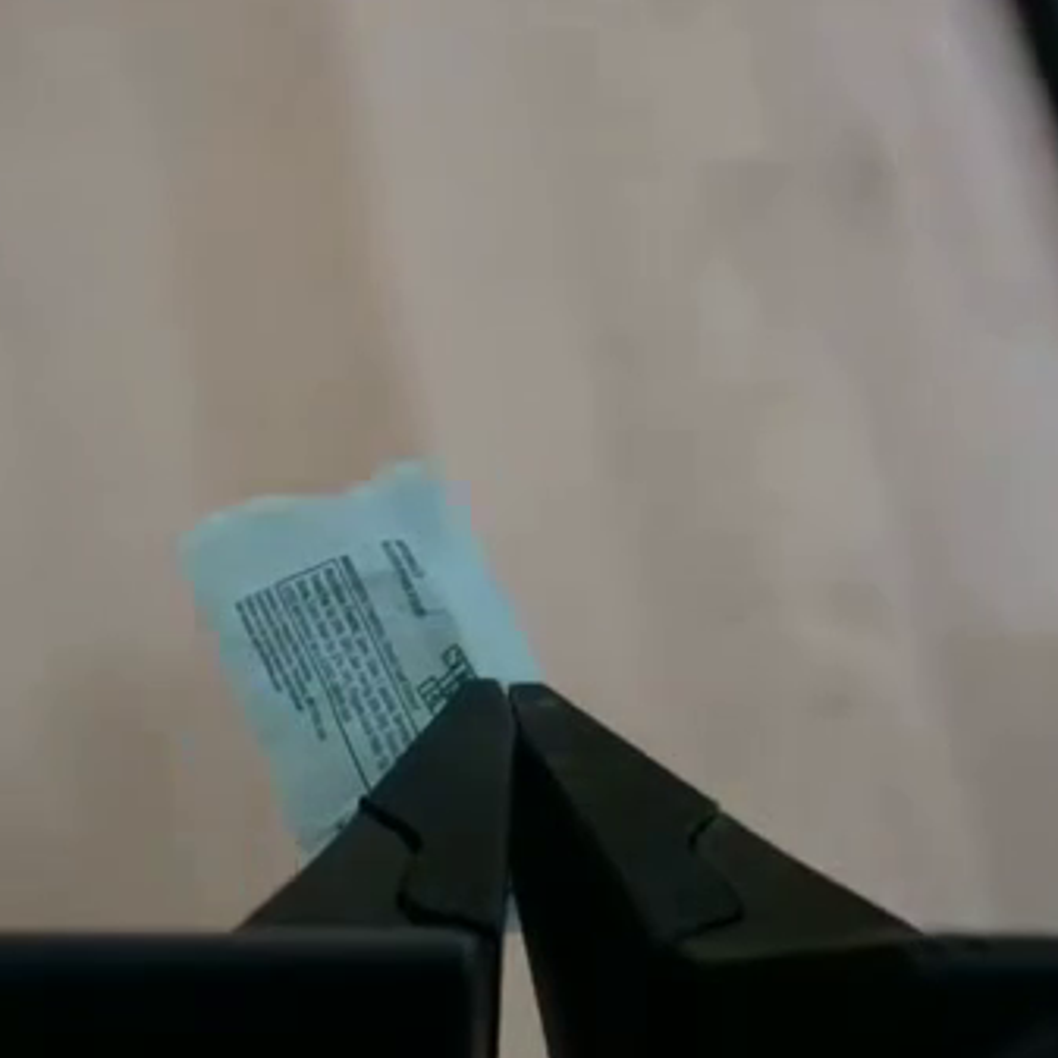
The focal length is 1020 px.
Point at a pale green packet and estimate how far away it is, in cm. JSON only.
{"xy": [356, 610], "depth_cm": 11.7}
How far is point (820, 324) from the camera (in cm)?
28.0
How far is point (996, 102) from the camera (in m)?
0.361
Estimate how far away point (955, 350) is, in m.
0.308
